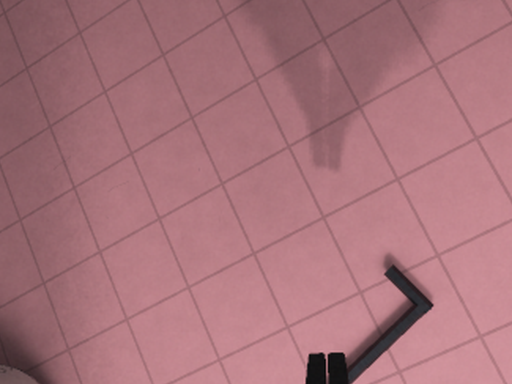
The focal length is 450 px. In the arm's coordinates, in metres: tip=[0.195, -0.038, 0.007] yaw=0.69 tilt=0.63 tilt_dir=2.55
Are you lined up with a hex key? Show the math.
Hex key: pixel (394, 329)
Spot straight below the gripper: (355, 328)
Error right in the picture: about 0.018 m
Error up in the picture: about 0.001 m
Picture right, in the arm's axes = (cos(yaw), sin(yaw)) = (cos(0.69), sin(0.69)) = (0.771, 0.637)
Picture up, in the arm's axes = (-sin(yaw), cos(yaw)) = (-0.637, 0.771)
Move = error right * picture right + error up * picture up = 0.018 * (0.771, 0.637) + 0.001 * (-0.637, 0.771) = (0.013, 0.012) m
Target = tip + move = (0.195, -0.038) + (0.013, 0.012) = (0.208, -0.026) m
Length of the move = sqrt(0.013^2 + 0.012^2) = 0.018 m
Lined up (within 0.02 m)? 0.018 < 0.02, so yes
